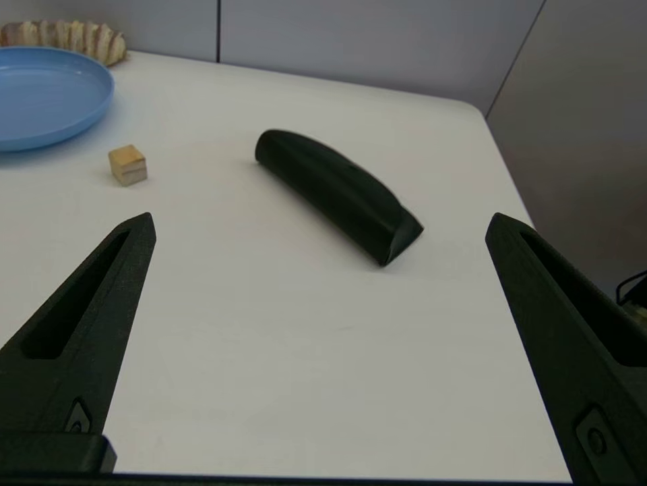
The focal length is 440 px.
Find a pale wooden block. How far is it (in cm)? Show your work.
Location: (127, 157)
Endpoints: (122, 147), (134, 183)
Span in the image = √((134 − 122)² + (183 − 147)²) = 38 px
Real span ≈ 3.6 cm
Distance from the camera = focal length × real span ÷ span in the image = 440 × 3.6 ÷ 38 = 41.7 cm
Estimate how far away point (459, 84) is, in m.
0.62
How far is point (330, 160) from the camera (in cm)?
41.5
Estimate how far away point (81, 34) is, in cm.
55.8
